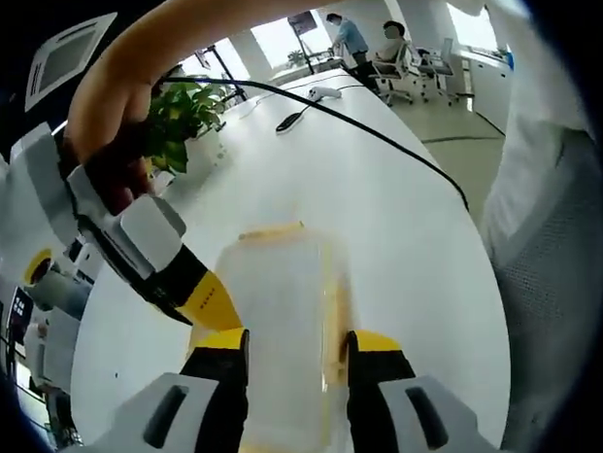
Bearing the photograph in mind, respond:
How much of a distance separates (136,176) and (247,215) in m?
0.225

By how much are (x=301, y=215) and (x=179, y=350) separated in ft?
0.862

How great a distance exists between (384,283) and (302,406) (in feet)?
0.463

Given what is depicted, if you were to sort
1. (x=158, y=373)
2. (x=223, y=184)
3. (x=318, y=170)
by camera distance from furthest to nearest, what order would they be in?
(x=223, y=184) > (x=318, y=170) > (x=158, y=373)

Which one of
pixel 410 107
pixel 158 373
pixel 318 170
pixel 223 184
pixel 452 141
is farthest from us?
pixel 410 107

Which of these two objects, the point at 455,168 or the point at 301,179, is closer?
the point at 301,179

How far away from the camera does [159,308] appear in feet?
0.403

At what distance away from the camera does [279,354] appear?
173mm

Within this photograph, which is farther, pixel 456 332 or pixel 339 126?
pixel 339 126

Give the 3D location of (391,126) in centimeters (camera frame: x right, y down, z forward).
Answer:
(18.9, -21.1, 36.6)

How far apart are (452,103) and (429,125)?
0.930 m

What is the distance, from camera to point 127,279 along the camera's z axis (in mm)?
103

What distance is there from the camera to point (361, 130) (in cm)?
39.2

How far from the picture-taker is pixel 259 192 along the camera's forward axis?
1.205ft

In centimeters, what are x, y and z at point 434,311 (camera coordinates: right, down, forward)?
(12.0, 7.5, 14.5)

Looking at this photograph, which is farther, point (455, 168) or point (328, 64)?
point (328, 64)

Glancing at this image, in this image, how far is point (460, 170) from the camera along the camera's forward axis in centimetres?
118.1

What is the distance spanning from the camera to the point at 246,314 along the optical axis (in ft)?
0.709

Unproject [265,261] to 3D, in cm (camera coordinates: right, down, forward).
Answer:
(-4.6, 4.4, 25.7)

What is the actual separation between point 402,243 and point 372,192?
0.297 feet

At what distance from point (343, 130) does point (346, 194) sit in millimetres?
220

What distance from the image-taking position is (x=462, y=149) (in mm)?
1302

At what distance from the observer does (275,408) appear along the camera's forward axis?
13.4cm
